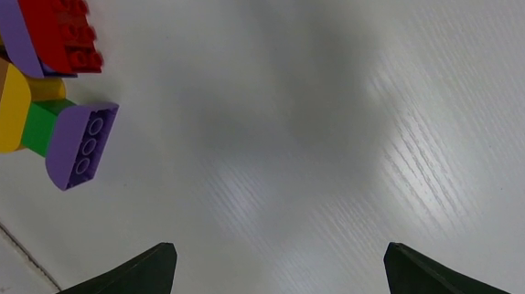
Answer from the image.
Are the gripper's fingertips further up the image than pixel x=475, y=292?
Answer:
yes
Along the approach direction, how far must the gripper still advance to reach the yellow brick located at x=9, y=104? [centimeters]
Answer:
11.6cm
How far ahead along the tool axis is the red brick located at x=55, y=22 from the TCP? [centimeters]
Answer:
13.4cm
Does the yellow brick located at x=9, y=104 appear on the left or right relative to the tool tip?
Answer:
left
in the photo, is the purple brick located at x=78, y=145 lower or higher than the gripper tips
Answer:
higher
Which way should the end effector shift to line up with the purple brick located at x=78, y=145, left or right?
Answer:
left
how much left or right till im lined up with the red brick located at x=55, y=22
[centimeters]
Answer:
13.0cm left
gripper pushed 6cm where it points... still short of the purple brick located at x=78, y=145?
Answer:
yes
